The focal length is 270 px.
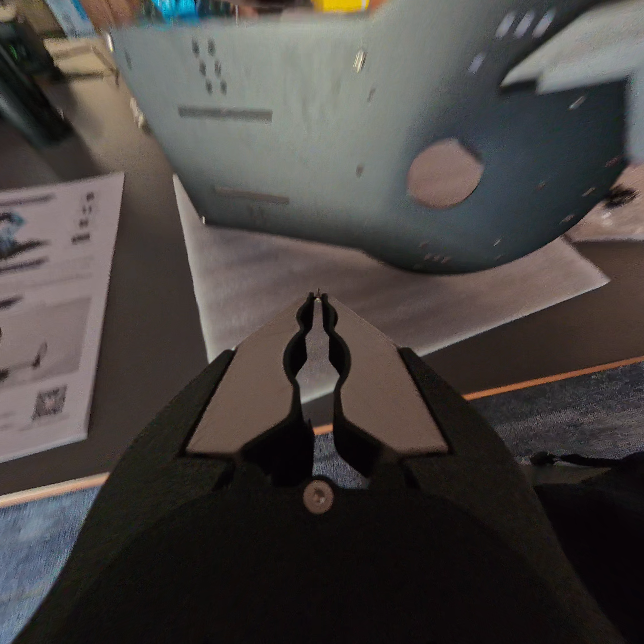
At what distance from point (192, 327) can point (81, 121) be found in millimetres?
388

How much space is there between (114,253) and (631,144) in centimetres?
35.2

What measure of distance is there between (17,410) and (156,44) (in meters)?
0.246

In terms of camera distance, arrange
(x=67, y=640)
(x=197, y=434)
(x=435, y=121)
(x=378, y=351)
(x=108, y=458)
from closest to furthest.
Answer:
(x=67, y=640), (x=197, y=434), (x=378, y=351), (x=435, y=121), (x=108, y=458)

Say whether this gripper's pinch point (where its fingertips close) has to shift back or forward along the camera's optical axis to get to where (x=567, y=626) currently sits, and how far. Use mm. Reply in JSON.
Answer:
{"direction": "back", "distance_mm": 115}

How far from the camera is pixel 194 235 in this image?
255 millimetres

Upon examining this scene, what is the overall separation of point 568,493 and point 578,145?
0.317 metres

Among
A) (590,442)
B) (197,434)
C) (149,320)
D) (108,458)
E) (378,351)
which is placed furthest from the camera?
(590,442)

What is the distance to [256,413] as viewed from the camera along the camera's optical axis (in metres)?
0.072

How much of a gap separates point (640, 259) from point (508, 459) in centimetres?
29.3

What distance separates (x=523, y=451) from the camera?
1097 millimetres

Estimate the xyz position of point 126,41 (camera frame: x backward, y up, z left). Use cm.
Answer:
(-15.2, 15.8, 11.0)

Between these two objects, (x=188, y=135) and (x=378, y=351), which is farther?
(x=188, y=135)

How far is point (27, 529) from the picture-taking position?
3.424 feet

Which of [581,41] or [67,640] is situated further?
[581,41]

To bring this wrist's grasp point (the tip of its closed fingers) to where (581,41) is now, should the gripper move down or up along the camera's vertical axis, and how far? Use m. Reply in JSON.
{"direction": "up", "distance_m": 0.086}

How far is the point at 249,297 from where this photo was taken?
22.0 centimetres

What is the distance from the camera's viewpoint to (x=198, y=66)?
5.93 inches

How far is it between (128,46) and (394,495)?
9.77 inches

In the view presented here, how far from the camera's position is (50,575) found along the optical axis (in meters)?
0.976

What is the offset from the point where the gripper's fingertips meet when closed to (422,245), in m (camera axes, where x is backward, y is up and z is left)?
(-0.047, 0.042, -0.074)

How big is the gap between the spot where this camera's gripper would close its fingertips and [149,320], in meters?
0.153

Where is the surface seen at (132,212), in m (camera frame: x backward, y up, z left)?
(-0.278, 0.113, 0.195)

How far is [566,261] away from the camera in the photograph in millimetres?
228

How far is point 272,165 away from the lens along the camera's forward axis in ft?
0.610

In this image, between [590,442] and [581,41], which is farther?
[590,442]

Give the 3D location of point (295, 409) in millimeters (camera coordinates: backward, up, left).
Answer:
(-73, -24, 7)
